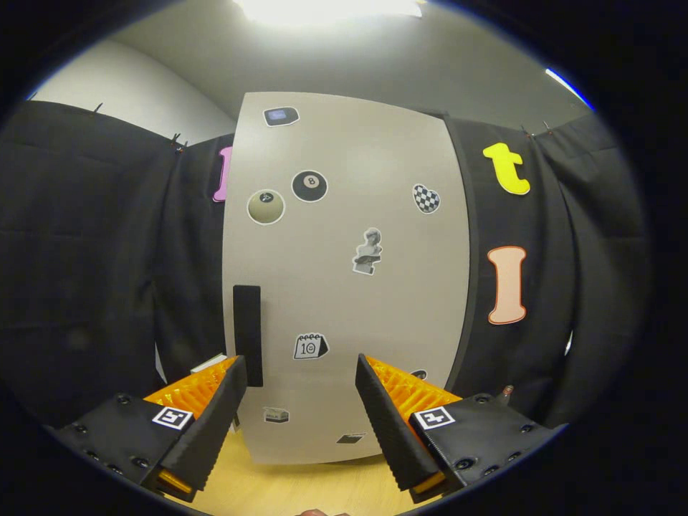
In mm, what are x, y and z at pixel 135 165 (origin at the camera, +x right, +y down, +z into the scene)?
(-836, -466, 606)

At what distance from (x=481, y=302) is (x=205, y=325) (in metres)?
0.969

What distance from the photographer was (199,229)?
75.9cm

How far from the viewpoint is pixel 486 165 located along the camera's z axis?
2.272 ft

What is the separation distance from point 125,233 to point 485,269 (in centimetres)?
128.7

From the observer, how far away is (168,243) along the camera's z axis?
723 mm

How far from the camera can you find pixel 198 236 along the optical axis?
2.480 ft

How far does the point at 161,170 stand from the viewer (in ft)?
2.400

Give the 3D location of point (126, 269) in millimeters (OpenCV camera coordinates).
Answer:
(-786, 40, 584)

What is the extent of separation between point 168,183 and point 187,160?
14.6cm

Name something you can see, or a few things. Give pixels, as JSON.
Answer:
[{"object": "black billiard ball", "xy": [310, 186]}, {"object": "grey wall", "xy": [344, 64]}, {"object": "bright ceiling light", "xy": [322, 9]}, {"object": "shoe cabinet", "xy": [344, 287]}, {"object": "pale wooden tabletop", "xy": [287, 487]}, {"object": "checkered heart", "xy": [426, 198]}]

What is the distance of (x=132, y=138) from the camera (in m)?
0.563

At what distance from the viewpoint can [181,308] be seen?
0.707 meters

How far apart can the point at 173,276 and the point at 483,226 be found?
3.694 feet

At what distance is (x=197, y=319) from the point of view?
2.341 feet
